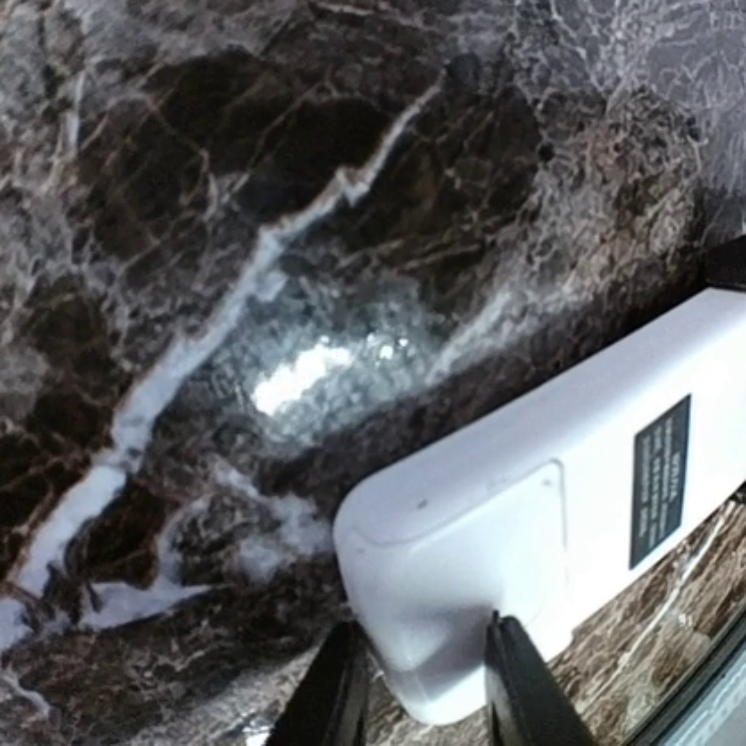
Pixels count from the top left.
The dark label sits 0.055 meters from the gripper's fingertips.
